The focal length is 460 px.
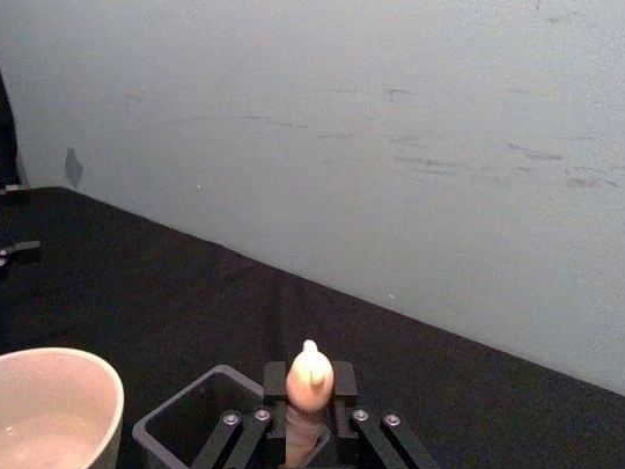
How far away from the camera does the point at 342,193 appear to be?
47.6cm

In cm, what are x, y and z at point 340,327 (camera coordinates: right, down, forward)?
(2.7, 9.0, 44.6)

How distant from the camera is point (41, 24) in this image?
27.43 inches

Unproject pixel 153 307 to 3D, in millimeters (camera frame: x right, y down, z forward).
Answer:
(-167, 77, 470)

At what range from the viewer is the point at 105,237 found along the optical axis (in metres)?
0.629

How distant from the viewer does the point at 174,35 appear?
537 mm

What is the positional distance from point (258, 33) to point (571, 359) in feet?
1.389

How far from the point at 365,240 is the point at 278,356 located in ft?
0.497

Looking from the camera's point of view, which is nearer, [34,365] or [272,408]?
[272,408]

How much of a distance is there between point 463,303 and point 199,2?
1.392 ft

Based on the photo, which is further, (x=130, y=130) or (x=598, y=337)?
(x=130, y=130)

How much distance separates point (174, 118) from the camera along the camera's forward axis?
58.8 cm

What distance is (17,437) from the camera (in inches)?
11.40

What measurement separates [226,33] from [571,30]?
331mm

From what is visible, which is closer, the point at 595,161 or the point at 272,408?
the point at 272,408

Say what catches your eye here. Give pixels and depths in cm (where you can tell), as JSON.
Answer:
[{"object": "holder", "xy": [167, 429]}, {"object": "cup", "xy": [93, 440]}, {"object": "spoon", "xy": [307, 378], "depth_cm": 14.4}]

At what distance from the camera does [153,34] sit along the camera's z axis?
557 mm

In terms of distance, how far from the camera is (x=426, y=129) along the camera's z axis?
401 millimetres
